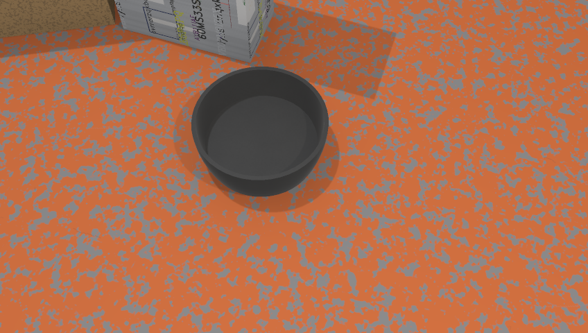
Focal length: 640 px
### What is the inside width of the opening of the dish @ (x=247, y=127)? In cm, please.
6

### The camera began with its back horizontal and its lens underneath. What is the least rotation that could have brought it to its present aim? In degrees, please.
30

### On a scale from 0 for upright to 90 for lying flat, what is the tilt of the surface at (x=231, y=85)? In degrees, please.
6

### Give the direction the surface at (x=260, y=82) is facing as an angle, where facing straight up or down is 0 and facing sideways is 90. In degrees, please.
82

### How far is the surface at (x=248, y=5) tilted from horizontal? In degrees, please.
89

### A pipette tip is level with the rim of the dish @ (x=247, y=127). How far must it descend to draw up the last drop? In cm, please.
2

